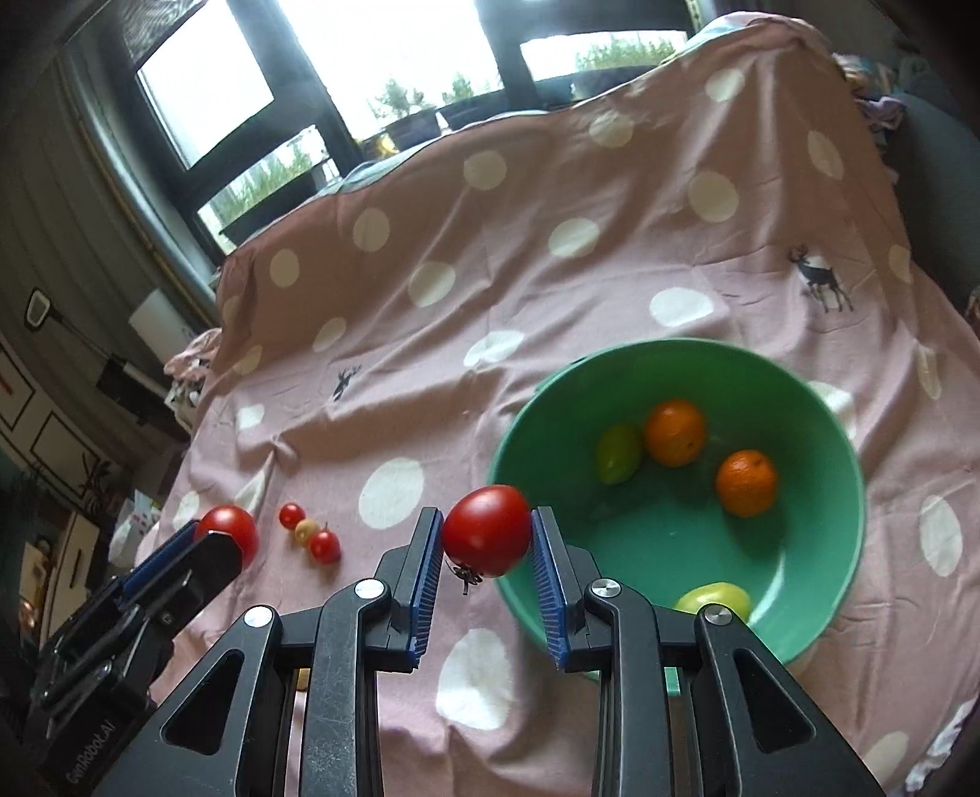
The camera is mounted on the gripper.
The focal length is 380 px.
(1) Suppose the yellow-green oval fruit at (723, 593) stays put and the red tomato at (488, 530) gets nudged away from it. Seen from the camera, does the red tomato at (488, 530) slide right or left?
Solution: left
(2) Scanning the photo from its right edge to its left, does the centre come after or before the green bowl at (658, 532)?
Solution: after
